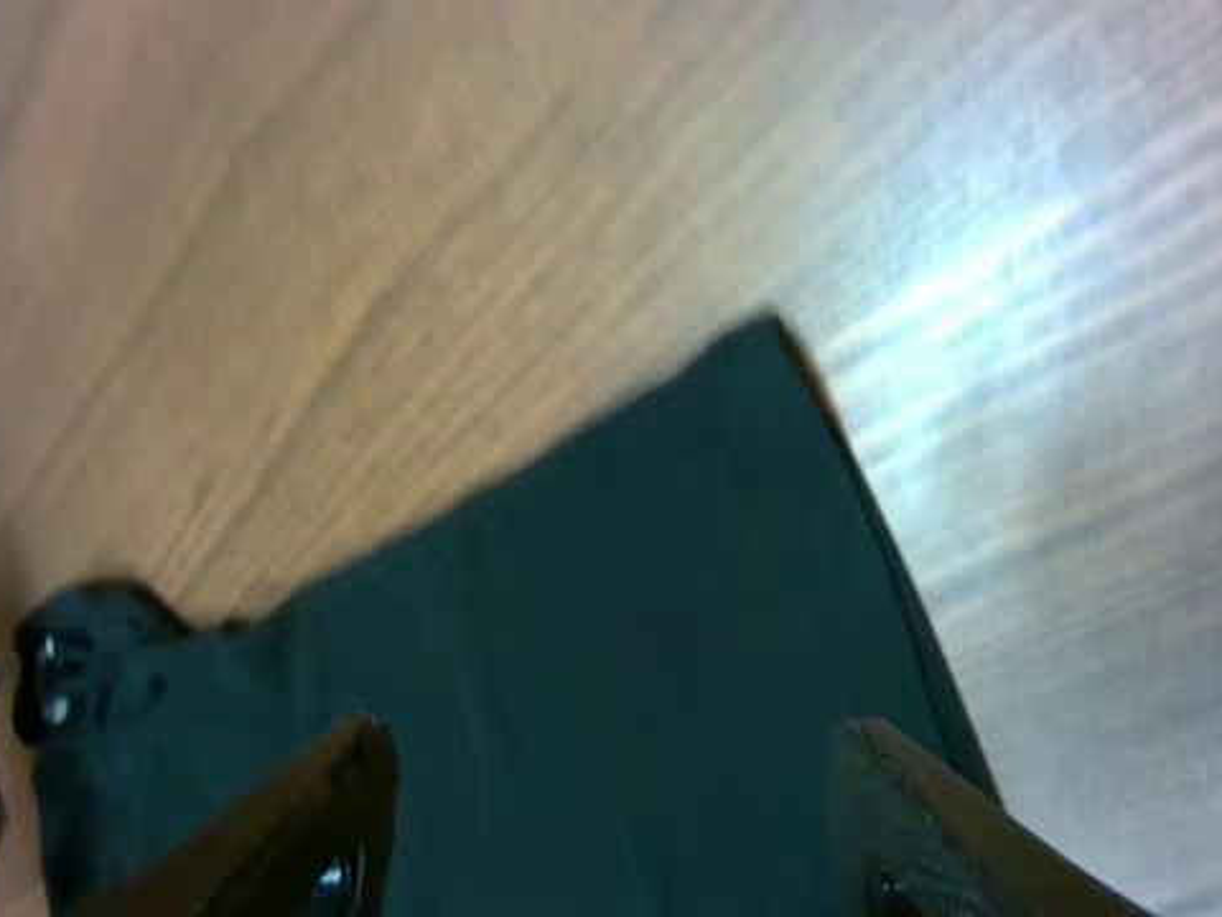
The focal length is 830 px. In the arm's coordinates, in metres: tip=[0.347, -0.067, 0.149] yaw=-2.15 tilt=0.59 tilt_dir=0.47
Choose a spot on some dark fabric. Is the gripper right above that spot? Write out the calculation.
Dark fabric: pixel (612, 645)
Going straight down, the gripper lands at: (899, 509)
Gap right in the image ~ -0.093 m
Gap up in the image ~ -0.059 m
Image right, in the arm's axes = (cos(yaw), sin(yaw)) = (cos(-2.15), sin(-2.15)) = (-0.547, -0.837)
Image up, in the arm's axes = (-sin(yaw), cos(yaw)) = (0.837, -0.547)
Move = gap right * image right + gap up * image up = -0.093 * (-0.547, -0.837) + (-0.059) * (0.837, -0.547) = (0.001, 0.110) m
Target = tip + move = (0.347, -0.067) + (0.001, 0.110) = (0.348, 0.043) m
Length of the move = sqrt(0.001**2 + 0.110**2) = 0.110 m
Lined up (within 0.02 m)? 0.110 >= 0.02, so no
